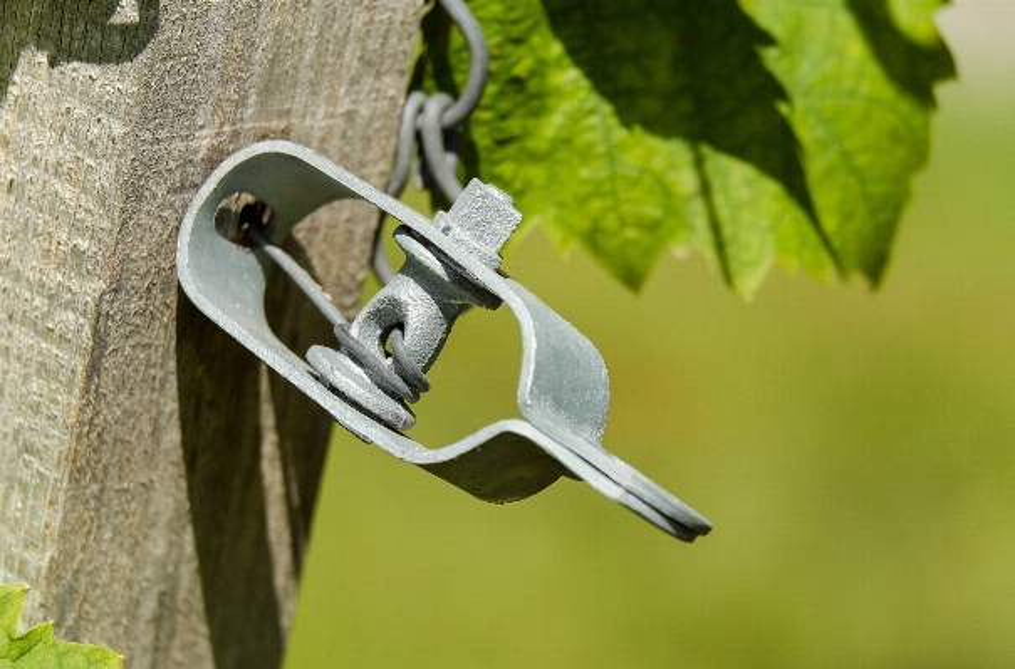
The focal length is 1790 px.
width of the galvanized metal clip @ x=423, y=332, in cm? 4.3 cm.
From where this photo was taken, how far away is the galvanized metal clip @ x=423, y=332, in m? 0.276 m.
